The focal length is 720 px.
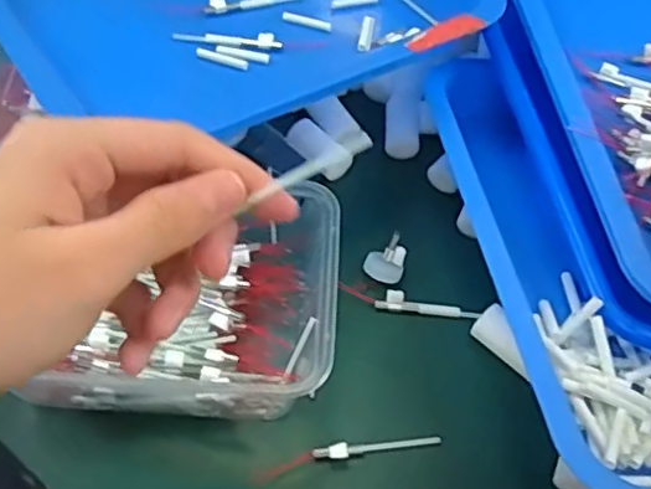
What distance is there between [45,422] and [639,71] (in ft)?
1.219

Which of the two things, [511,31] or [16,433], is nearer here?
[16,433]

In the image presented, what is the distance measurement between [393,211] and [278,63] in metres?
0.110

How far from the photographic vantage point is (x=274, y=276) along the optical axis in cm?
36.8

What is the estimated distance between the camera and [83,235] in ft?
0.608

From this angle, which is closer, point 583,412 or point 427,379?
point 583,412

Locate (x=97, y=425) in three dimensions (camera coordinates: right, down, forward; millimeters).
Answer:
(-110, 87, 343)

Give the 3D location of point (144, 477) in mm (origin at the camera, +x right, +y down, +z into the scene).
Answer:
(-87, 112, 344)

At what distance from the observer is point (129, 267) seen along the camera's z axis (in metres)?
0.194

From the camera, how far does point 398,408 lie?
1.180 ft

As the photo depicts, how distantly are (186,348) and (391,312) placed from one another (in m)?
0.111

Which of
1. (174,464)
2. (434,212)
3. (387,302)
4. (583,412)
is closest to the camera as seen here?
(583,412)

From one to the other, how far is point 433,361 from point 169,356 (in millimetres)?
133

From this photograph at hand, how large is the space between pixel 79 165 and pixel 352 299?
0.213 metres

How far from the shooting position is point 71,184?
19.4cm

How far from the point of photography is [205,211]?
0.209 metres

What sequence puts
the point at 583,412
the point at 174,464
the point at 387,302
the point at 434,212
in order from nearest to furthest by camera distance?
the point at 583,412
the point at 174,464
the point at 387,302
the point at 434,212

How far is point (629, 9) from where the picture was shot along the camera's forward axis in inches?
19.59

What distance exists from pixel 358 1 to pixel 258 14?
0.211 ft

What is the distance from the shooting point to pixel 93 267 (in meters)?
0.185

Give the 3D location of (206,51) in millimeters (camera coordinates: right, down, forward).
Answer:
(-68, -110, 407)

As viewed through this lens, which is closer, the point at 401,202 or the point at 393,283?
the point at 393,283

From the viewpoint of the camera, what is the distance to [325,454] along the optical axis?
331mm
